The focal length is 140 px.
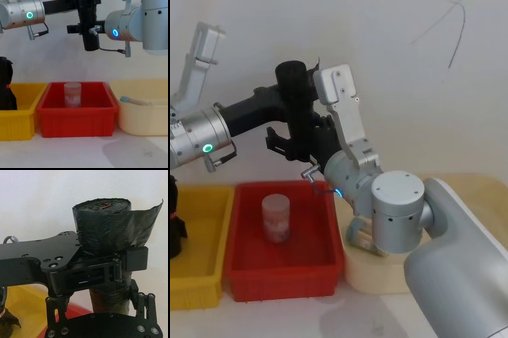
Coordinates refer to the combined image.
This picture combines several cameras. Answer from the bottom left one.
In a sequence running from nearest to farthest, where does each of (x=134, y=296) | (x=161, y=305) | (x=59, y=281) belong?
(x=59, y=281)
(x=134, y=296)
(x=161, y=305)

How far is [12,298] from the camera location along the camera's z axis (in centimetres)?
42.1

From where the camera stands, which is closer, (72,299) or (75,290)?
(75,290)

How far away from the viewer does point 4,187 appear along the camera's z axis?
1.104ft

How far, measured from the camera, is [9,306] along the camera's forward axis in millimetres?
417

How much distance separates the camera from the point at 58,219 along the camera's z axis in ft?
0.967

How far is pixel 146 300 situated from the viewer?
0.465 ft

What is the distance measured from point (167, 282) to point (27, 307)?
0.379m

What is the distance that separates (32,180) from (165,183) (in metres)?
0.251

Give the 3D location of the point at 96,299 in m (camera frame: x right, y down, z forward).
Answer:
(0.014, 0.050, 0.151)

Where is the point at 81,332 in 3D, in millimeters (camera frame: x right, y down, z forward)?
(-2, 55, 96)

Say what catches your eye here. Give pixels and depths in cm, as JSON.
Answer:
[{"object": "roll", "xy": [103, 226], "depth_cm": 8.7}]

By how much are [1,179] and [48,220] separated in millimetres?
153

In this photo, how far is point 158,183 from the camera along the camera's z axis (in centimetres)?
18.7

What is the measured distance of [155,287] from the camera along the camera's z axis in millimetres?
244

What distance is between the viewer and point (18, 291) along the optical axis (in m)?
0.416

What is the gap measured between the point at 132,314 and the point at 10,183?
40.5cm

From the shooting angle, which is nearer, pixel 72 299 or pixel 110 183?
pixel 110 183
